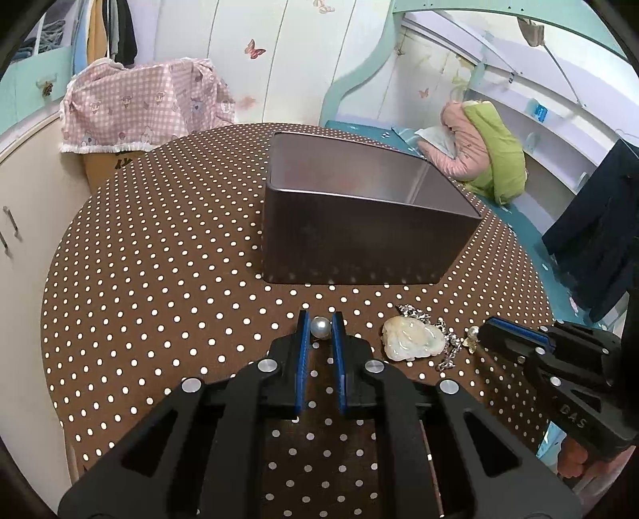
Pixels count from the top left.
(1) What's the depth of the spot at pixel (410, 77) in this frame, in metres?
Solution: 1.312 metres
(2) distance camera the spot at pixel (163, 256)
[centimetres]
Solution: 15.1 centimetres
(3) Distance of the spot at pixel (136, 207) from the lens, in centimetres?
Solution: 18.1 centimetres
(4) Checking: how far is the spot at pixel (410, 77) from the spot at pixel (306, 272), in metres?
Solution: 1.854 metres
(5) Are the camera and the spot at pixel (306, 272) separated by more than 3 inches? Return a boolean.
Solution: True
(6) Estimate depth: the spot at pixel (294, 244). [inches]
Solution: 5.3 inches
